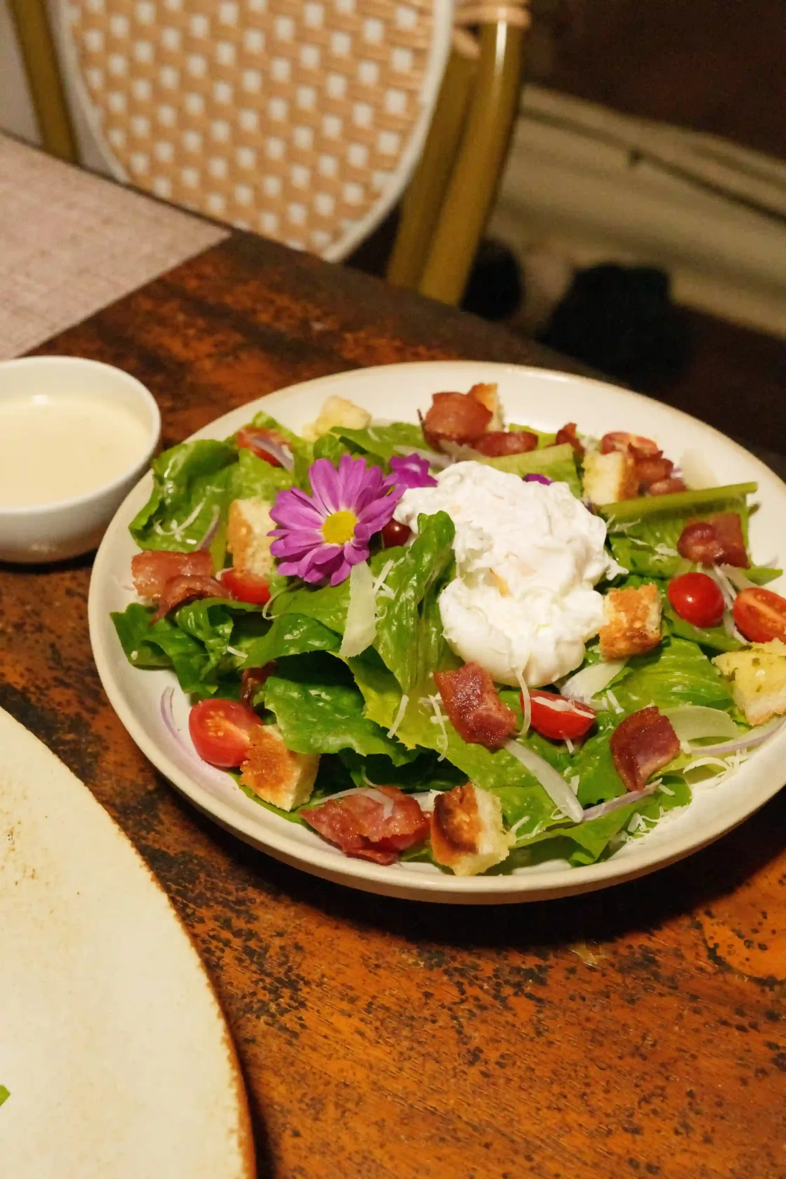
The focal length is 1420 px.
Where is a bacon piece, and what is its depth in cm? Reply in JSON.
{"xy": [370, 823], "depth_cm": 45.8}
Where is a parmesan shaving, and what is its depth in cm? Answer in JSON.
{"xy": [359, 613], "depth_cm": 48.8}
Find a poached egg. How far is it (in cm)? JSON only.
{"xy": [517, 572], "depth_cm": 50.9}
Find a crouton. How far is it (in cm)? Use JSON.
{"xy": [469, 830], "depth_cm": 44.5}
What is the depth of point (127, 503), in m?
0.55
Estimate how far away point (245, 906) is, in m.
0.47
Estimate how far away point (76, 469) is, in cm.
59.2
